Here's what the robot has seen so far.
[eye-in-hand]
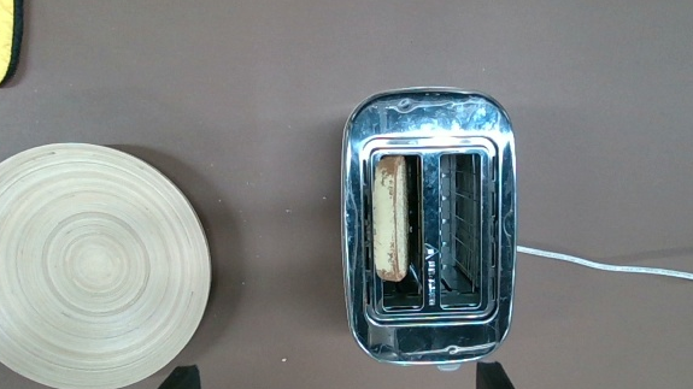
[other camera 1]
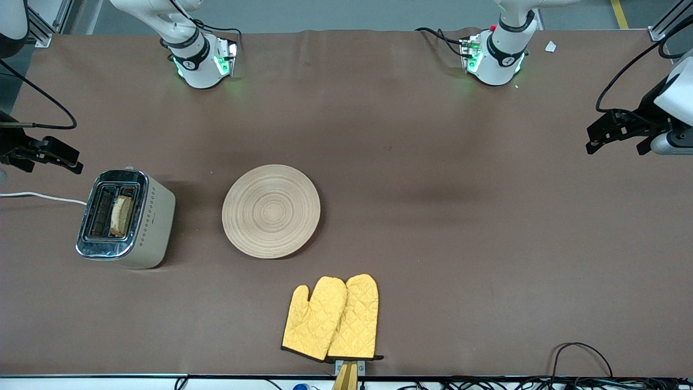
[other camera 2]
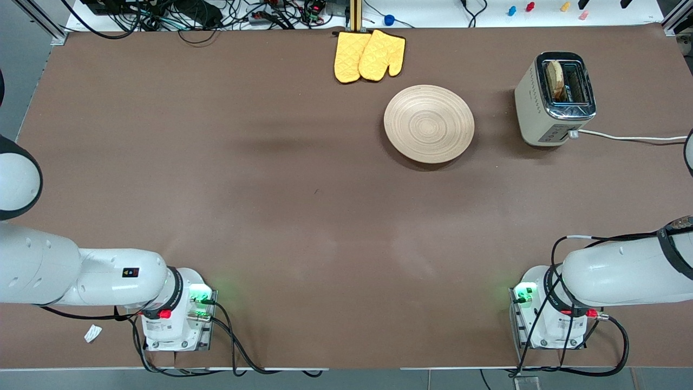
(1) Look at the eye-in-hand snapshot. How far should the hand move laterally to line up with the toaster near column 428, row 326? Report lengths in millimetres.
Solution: right: 65 millimeters
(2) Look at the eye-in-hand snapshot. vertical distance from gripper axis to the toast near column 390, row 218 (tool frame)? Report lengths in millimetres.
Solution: up: 16 millimeters
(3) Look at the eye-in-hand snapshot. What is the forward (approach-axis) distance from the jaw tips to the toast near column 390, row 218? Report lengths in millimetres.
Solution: about 249 millimeters
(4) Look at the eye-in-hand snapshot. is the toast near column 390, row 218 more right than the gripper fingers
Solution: yes
